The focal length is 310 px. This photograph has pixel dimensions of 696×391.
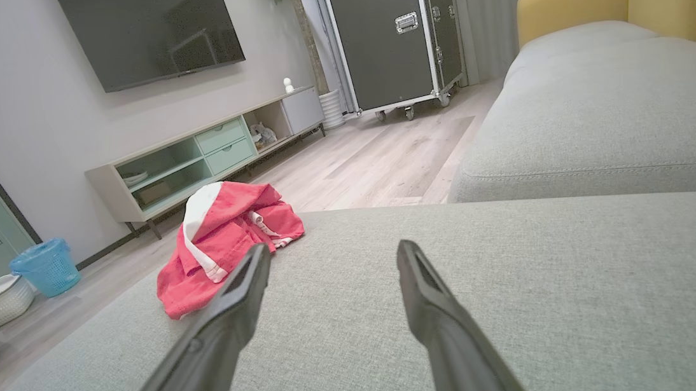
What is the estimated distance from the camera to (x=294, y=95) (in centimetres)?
279.5

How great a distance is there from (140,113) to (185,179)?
51.1 cm

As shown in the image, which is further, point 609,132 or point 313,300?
point 609,132

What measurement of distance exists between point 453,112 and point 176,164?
6.634 ft

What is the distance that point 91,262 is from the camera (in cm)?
175.5

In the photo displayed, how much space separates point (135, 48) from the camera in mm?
1994

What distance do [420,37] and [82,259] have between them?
2654 mm

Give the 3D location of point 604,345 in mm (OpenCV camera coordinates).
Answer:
(146, 85, 173)

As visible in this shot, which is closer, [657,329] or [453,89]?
[657,329]

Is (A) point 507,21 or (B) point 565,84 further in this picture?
(A) point 507,21

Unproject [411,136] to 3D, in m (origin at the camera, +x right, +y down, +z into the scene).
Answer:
(0.430, -0.396, 2.208)

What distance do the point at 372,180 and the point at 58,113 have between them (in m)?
1.812

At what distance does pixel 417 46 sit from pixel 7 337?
9.593 feet

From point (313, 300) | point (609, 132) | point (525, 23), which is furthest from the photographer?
point (525, 23)

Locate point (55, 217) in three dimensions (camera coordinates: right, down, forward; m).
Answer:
(-1.657, 0.119, 1.642)

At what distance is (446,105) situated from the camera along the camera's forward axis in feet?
8.889

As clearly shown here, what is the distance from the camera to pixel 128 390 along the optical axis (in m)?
0.256

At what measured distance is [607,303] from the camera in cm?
19.9

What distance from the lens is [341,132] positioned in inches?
121.74

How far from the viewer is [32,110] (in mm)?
1595

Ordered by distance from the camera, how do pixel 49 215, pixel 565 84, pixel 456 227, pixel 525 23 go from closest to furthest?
pixel 456 227 → pixel 565 84 → pixel 49 215 → pixel 525 23

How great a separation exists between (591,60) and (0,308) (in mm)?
2541

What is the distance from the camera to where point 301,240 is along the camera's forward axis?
420 millimetres
